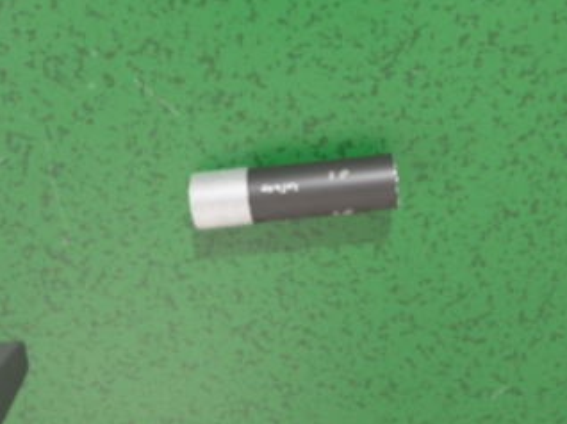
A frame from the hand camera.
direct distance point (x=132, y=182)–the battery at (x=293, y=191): 0.057 m.
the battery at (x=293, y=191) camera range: 0.228 m.
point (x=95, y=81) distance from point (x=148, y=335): 0.098 m.
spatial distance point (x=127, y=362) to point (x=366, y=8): 0.158 m.
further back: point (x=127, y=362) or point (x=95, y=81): Point (x=127, y=362).
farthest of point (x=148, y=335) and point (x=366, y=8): Point (x=148, y=335).
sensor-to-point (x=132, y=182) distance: 0.248 m.
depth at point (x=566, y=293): 0.261 m.
